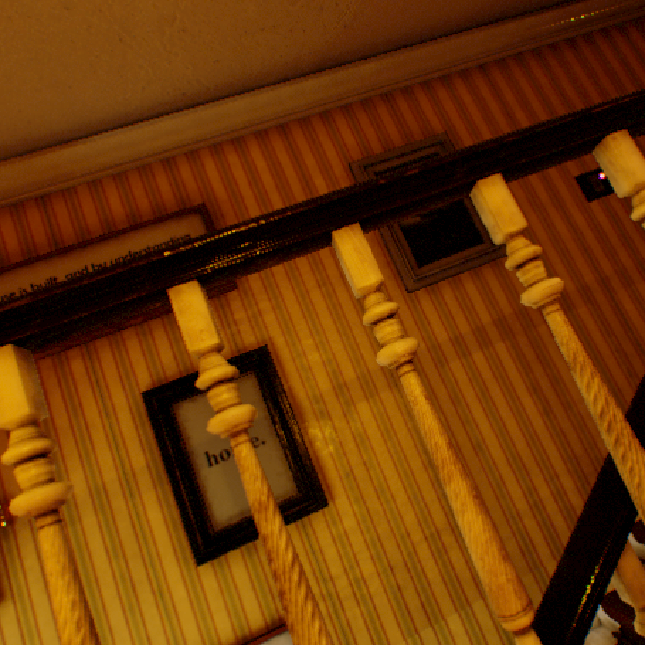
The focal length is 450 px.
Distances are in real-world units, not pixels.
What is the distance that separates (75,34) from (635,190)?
2.74 meters

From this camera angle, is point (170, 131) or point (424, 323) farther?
point (170, 131)

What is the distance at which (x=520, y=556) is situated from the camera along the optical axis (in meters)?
2.49

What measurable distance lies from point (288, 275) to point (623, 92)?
298 centimetres

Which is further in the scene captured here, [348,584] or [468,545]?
[348,584]

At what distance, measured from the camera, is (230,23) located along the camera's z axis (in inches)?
106

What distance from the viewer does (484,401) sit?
2.73 m

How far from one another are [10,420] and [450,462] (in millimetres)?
779

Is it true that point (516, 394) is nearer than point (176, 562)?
No

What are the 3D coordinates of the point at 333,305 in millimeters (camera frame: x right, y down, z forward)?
(89, -109, 2913)

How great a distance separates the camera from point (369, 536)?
2.55 m

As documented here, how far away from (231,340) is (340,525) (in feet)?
4.15

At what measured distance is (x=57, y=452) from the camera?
8.90ft

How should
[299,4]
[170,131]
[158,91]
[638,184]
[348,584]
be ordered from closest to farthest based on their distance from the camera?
[638,184] < [348,584] < [299,4] < [158,91] < [170,131]

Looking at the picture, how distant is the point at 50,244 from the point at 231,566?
224 cm

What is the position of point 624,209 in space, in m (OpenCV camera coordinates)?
(2.19, -0.82, 3.06)

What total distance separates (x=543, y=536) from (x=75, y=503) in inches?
104

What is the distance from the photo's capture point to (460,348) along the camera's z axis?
2.82 meters

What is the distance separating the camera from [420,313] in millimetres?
2886

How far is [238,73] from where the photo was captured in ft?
9.96

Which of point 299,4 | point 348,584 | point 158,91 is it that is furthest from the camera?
point 158,91

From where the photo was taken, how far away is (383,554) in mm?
2518

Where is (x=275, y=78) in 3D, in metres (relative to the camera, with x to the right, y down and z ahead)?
(-0.30, -1.67, 3.18)
